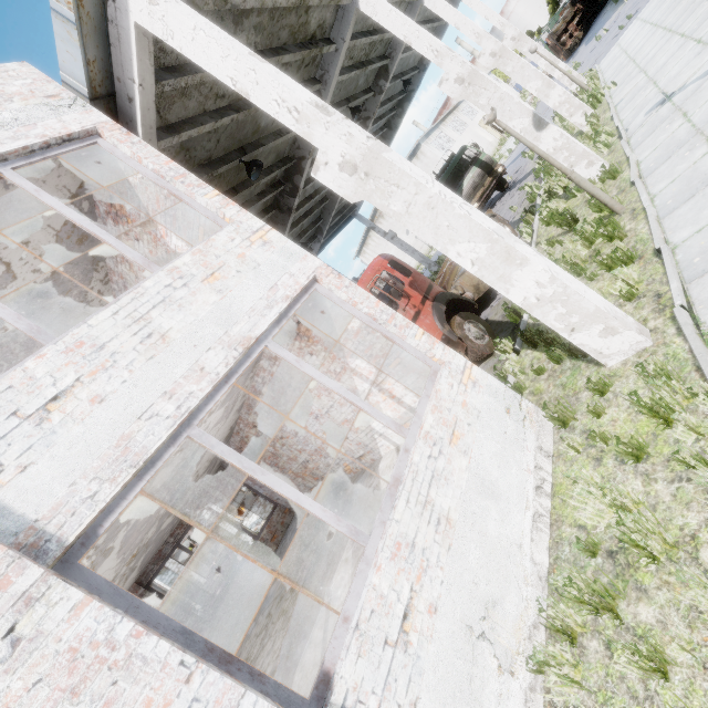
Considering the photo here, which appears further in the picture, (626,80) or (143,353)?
(626,80)

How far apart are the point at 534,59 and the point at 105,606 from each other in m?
24.7

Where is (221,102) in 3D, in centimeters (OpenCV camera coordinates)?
(-278, -530, 746)

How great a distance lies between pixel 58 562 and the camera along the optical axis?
2.51 m

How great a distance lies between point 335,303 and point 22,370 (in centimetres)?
334

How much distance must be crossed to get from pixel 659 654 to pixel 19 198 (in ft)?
26.7

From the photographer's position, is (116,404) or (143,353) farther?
(143,353)

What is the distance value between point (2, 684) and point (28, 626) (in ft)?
0.83

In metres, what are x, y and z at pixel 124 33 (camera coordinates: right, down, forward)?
(-2.93, -4.09, 4.52)

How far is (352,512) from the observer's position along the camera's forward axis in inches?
280

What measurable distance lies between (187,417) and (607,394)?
507cm

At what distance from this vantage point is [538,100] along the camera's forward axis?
3516cm

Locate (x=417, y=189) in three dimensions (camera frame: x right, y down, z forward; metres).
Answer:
(0.78, -2.02, 4.36)

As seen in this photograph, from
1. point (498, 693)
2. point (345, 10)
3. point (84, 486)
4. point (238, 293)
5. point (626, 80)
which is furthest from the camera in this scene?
point (626, 80)

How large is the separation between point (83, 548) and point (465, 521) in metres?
3.43

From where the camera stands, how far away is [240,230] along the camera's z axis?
477 centimetres

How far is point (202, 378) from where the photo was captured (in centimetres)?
350

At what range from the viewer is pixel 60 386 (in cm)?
298

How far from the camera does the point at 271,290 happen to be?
444 cm

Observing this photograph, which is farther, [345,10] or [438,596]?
[345,10]

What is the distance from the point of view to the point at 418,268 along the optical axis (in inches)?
1764

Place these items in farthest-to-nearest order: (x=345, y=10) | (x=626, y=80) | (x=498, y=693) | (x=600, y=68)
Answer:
(x=600, y=68), (x=626, y=80), (x=345, y=10), (x=498, y=693)

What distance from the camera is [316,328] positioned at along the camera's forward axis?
5.64 meters
